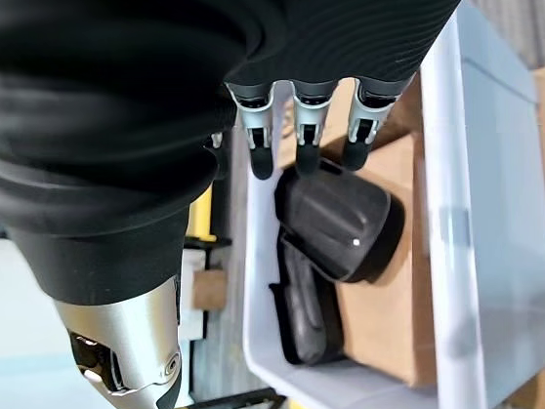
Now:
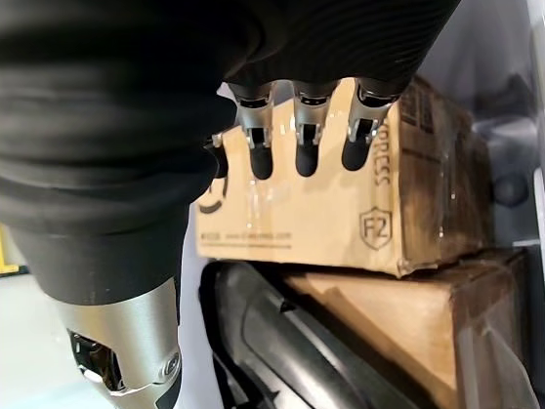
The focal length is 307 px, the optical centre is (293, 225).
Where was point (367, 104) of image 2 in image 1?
on the gripper
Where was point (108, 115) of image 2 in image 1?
on the gripper
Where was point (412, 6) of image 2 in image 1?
on the gripper
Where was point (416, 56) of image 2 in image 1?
on the gripper
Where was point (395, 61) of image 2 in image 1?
on the gripper
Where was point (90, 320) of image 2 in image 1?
on the gripper
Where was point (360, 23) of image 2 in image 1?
on the gripper
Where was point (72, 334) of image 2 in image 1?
on the gripper
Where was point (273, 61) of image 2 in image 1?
on the gripper
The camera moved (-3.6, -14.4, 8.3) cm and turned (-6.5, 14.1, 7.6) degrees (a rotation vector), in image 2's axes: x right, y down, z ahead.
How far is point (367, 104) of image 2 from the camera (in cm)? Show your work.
Match in image 1: it moves with the camera, so can't triangulate
Estimated depth: about 13.3 cm
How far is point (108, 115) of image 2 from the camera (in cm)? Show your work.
Match in image 1: it moves with the camera, so can't triangulate
Estimated depth: about 4.5 cm
